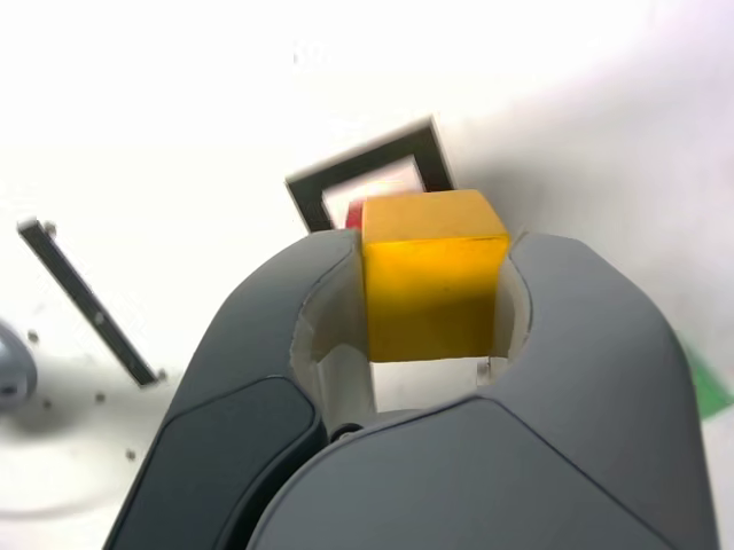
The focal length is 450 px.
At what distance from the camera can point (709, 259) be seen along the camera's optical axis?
0.285 meters

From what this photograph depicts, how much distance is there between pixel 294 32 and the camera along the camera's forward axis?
24.5 cm

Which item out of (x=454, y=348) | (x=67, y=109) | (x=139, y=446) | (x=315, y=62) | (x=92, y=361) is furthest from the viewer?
(x=139, y=446)

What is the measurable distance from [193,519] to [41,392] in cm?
40.7

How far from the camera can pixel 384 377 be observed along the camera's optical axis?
34.3 centimetres

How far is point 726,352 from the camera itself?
0.314 meters

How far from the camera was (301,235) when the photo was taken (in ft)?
0.973

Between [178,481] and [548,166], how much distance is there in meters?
0.263

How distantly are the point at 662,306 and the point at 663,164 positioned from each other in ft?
0.325

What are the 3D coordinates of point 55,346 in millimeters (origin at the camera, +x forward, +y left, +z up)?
(352, 244, -56)

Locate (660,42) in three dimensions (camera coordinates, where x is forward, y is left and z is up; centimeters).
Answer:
(23.5, -15.7, 12.4)

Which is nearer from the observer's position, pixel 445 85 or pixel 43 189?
pixel 445 85

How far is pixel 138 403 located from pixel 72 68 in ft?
0.841

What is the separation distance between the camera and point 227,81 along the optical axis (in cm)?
25.8

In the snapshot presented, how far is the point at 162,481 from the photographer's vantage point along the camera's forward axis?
2.50 inches

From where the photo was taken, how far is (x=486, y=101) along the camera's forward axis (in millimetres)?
253

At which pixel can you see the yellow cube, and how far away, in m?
[437,276], 0.114 m

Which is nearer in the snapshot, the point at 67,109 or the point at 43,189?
the point at 67,109
